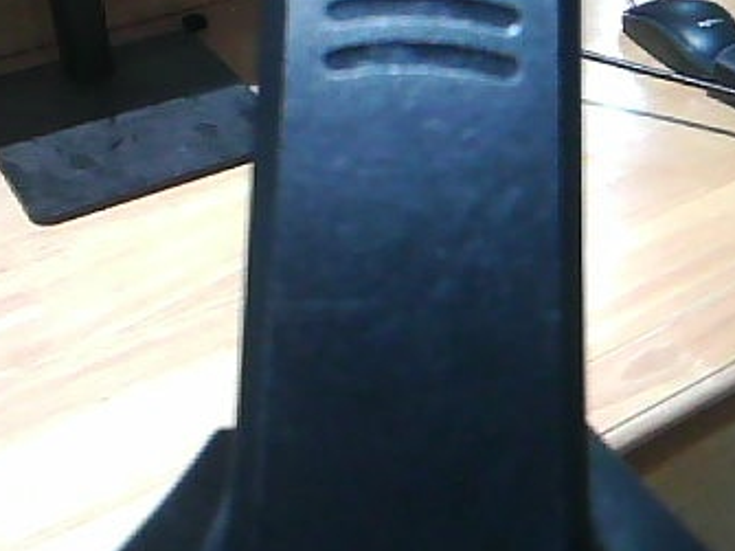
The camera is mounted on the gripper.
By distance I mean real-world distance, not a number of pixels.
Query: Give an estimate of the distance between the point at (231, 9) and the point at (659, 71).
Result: That's roughly 33.3 centimeters.
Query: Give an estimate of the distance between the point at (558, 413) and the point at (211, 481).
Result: That's roughly 3.6 centimeters.
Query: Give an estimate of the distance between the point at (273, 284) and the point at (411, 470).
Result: That's roughly 2.1 centimeters.
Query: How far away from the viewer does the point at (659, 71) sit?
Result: 76.2 centimeters or so.
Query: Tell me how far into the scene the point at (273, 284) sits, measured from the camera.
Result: 9.9 centimeters.
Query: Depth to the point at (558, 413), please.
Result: That's 9.5 centimeters.
